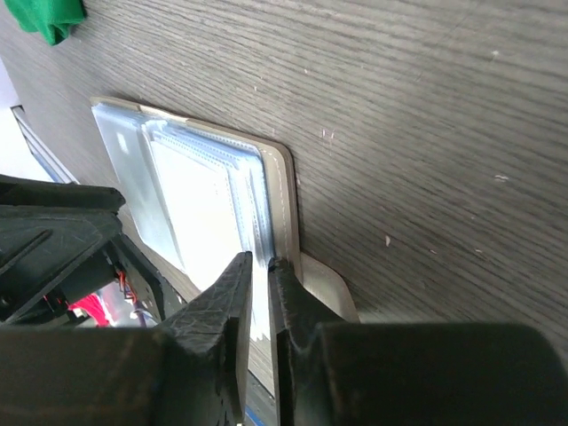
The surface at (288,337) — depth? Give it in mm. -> 71 millimetres
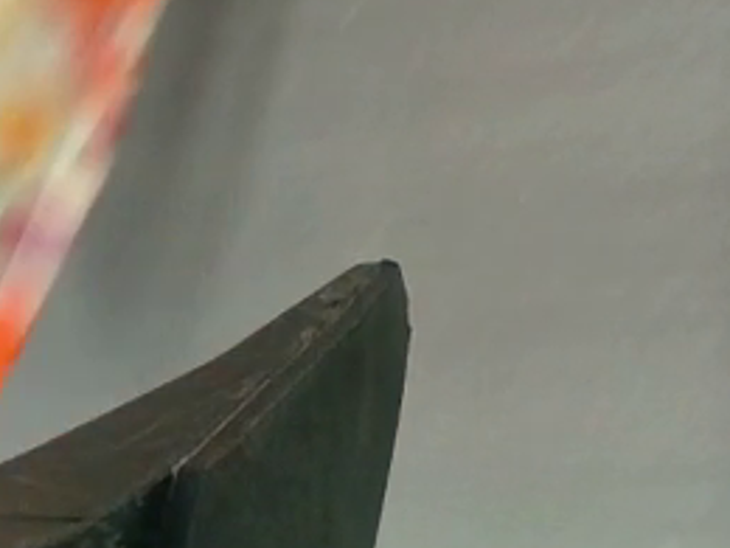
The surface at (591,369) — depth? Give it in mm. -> 326 millimetres
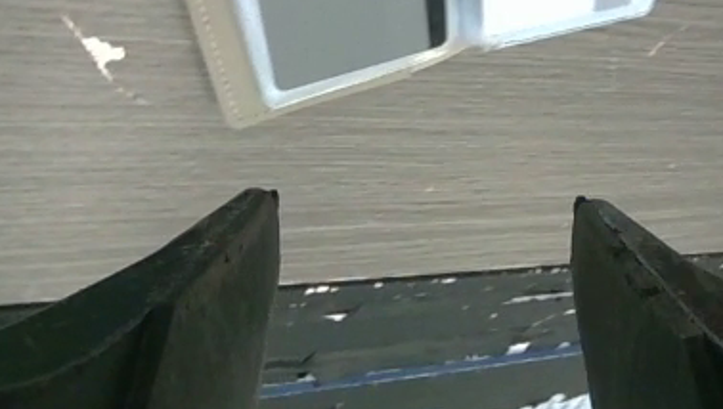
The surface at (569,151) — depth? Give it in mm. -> 319 millimetres
